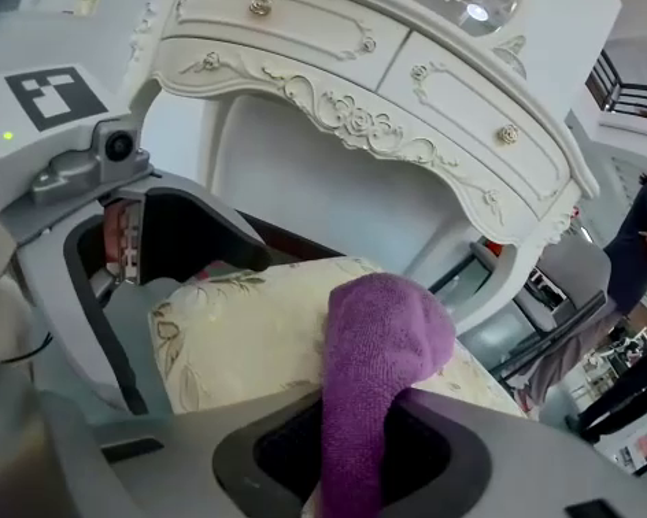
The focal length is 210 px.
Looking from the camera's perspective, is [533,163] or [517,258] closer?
[533,163]

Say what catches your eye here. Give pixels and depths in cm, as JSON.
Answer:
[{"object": "cloth", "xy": [379, 340], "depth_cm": 9.1}, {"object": "cushion", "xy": [240, 326], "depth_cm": 11.9}]

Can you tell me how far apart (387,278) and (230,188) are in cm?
85.5

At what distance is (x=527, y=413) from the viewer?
537 millimetres

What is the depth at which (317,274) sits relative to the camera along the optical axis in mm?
187

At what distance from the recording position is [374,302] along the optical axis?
10.6 cm

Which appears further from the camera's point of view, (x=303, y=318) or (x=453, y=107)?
(x=453, y=107)

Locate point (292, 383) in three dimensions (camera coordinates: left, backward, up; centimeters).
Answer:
(1.8, -10.2, -6.7)

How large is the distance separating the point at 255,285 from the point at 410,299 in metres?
0.11

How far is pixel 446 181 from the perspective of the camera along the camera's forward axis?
302 millimetres

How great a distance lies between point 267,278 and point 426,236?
802 millimetres

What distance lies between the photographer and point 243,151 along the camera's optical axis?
71.6cm

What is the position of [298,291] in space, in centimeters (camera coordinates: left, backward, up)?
(2.0, -16.0, -2.5)

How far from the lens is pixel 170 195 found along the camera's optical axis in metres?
0.13

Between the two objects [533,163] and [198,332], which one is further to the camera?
[533,163]

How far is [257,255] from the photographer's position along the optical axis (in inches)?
5.87

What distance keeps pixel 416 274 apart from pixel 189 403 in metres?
0.87

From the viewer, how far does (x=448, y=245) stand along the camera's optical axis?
0.72 metres
